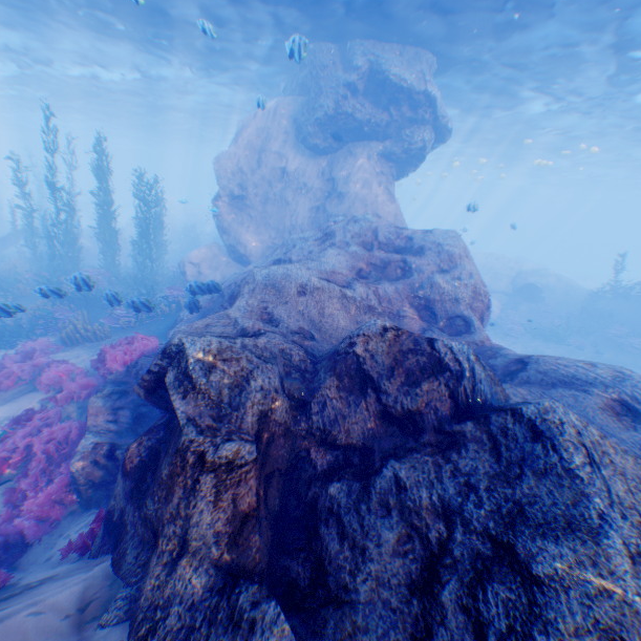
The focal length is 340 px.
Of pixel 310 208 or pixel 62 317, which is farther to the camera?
pixel 310 208

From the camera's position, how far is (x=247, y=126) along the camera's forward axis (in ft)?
55.4

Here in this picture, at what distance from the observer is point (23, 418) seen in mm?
7362

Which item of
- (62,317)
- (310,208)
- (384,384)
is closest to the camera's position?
(384,384)

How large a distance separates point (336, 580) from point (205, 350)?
2.72 metres

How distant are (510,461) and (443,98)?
2373 centimetres

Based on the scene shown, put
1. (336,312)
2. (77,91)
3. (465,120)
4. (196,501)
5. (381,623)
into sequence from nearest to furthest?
(381,623) → (196,501) → (336,312) → (465,120) → (77,91)

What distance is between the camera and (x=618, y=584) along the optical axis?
2190 millimetres

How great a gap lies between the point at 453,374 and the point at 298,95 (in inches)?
711

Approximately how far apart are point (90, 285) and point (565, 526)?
36.0 feet

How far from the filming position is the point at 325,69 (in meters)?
15.2

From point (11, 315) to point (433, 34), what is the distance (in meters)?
17.7

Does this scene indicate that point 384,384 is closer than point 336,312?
Yes

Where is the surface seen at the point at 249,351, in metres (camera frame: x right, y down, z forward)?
(-0.98, 0.43, 4.59)

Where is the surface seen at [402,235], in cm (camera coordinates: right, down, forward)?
(274, -285, 1130)

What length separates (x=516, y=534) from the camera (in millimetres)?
2653

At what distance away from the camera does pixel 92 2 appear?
536 inches

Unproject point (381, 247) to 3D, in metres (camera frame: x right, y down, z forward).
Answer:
(1.90, -2.31, 10.56)

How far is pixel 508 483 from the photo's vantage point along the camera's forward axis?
303 centimetres

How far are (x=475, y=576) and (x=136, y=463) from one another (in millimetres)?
3979

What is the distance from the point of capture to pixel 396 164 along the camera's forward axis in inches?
661

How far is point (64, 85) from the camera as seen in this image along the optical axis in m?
25.5

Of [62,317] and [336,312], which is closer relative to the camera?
[336,312]
